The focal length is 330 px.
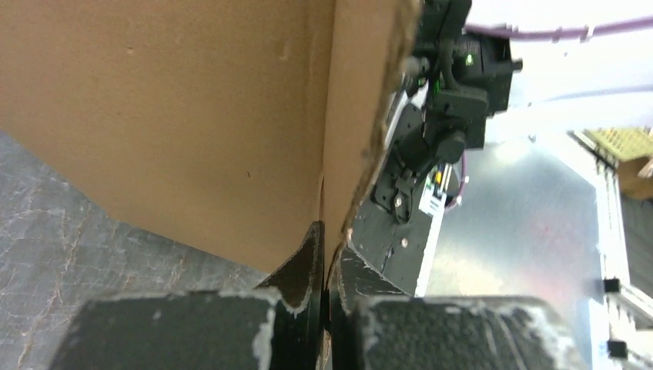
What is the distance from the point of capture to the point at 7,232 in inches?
10.63

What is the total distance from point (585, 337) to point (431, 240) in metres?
0.328

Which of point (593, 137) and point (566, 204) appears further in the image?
point (593, 137)

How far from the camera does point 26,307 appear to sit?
260 millimetres

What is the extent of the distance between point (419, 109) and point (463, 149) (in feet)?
0.556

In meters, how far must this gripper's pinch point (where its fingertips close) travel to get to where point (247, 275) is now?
0.223

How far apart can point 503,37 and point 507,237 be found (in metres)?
0.342

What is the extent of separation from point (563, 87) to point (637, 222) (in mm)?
2831

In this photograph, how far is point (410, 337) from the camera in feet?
0.101

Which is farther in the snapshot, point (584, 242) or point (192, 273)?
point (584, 242)

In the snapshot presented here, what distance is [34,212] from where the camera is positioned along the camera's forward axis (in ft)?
0.925

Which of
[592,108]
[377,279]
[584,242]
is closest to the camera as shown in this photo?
[377,279]

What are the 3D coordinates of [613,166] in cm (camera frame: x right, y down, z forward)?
(68.7, -4.8, 80.3)

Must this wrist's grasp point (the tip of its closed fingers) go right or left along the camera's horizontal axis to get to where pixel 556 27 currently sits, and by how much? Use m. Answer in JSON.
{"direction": "right", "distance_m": 0.205}

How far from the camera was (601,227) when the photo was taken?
26.71 inches

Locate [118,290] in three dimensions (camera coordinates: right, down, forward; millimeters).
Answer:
(-187, 92, 289)

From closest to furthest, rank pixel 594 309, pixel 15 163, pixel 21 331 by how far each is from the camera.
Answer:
pixel 21 331 → pixel 15 163 → pixel 594 309

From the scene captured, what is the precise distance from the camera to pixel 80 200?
299 millimetres

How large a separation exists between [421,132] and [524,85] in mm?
138

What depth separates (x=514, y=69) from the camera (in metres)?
0.300

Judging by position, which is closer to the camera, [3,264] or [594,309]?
[3,264]

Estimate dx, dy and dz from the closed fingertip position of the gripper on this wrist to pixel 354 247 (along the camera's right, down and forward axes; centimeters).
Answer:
(3.0, 5.7, 25.8)

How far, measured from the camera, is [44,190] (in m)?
0.291

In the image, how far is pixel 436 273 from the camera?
44.8cm

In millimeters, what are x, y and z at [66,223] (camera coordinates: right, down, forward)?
(-233, 33, 290)

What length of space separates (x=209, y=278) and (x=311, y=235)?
0.793 ft

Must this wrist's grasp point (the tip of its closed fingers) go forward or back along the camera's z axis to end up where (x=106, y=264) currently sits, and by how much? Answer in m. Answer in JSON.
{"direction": "forward", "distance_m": 0.143}
